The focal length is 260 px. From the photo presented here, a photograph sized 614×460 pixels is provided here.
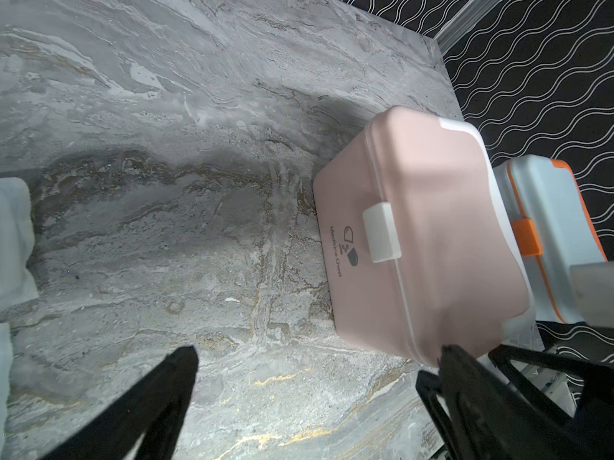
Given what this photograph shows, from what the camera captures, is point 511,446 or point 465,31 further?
point 465,31

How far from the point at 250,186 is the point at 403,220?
183 millimetres

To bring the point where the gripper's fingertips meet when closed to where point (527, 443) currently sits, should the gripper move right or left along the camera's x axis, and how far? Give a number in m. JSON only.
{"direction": "right", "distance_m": 0.049}

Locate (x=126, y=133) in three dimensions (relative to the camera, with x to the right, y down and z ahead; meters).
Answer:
(-0.180, -0.090, 0.263)

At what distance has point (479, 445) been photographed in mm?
81

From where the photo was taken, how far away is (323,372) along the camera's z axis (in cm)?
29.8

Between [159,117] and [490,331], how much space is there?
0.372m

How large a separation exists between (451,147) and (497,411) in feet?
0.794

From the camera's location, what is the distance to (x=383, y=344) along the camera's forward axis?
23.5cm

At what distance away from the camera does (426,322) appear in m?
0.196

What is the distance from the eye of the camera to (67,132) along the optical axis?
0.795 ft

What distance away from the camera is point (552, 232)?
0.317 metres

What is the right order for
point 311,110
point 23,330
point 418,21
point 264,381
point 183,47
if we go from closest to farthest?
1. point 23,330
2. point 264,381
3. point 183,47
4. point 311,110
5. point 418,21

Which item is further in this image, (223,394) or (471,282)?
(223,394)

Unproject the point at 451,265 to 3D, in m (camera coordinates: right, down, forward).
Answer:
(0.122, 0.028, 0.212)

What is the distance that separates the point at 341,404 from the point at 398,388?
0.088 metres

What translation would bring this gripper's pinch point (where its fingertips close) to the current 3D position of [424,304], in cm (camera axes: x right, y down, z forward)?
(8.6, 0.8, 10.1)

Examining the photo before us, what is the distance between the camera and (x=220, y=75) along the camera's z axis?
324mm

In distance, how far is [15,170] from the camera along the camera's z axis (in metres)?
0.222

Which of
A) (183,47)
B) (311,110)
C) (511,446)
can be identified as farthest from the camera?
(311,110)

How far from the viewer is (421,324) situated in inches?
7.78

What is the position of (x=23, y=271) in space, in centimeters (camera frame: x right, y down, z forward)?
(-21.1, 2.9, 20.5)

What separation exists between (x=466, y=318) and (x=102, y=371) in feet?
0.962

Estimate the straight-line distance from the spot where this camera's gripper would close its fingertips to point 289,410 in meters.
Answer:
0.217

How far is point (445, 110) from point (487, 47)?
0.638 ft

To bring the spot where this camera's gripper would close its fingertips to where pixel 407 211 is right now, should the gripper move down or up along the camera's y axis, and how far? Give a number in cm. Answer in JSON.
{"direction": "up", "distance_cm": 6.1}

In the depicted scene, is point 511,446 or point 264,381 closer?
point 511,446
